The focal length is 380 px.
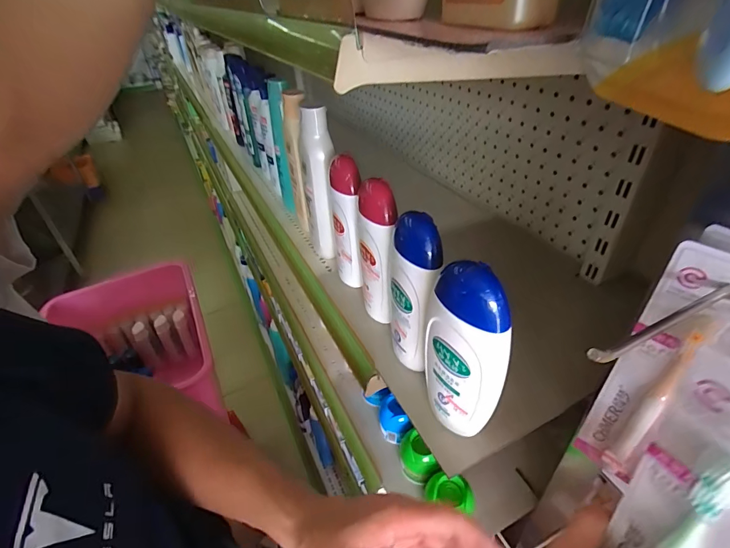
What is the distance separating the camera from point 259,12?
0.36 meters

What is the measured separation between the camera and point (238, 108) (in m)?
0.87

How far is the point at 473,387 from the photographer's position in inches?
12.10

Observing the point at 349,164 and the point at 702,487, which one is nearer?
the point at 702,487

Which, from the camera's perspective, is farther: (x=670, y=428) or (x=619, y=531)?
(x=619, y=531)

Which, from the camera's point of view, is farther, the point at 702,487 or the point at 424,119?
the point at 424,119

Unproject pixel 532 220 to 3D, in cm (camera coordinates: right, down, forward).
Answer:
(26.7, -8.6, 61.1)

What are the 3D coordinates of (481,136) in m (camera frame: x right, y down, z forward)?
(0.198, -0.234, 0.656)

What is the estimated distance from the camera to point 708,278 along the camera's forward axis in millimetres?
220

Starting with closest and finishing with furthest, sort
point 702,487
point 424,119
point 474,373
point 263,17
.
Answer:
point 702,487, point 474,373, point 263,17, point 424,119

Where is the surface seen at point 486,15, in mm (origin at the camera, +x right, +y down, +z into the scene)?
(54, -115, 172)

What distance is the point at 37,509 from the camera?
194 millimetres

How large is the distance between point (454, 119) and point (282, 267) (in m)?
0.60

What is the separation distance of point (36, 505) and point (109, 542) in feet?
0.18

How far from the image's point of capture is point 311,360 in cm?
77.7

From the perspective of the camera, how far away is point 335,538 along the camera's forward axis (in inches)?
10.81

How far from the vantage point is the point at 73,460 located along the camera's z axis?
23.5 cm

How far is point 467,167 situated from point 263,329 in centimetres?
125.8

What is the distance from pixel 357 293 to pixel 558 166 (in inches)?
13.01

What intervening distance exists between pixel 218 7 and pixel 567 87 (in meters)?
0.46

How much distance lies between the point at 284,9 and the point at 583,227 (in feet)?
1.48

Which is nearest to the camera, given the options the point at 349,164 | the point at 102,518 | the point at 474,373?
the point at 102,518

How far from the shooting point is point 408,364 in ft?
1.36
